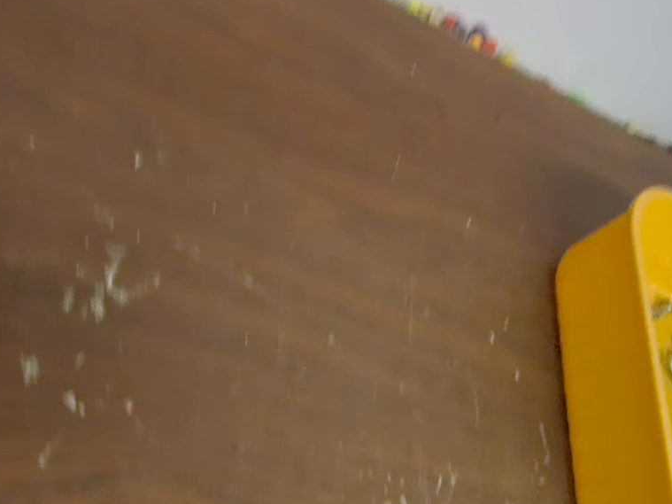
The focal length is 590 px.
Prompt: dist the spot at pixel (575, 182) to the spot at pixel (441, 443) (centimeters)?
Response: ~25.9 centimeters

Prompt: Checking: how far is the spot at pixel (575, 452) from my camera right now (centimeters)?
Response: ~38.4 centimeters

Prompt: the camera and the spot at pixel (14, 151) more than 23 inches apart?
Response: No

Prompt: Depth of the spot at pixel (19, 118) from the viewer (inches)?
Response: ~10.5 inches

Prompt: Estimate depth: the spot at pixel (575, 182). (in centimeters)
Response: ~51.5 centimeters

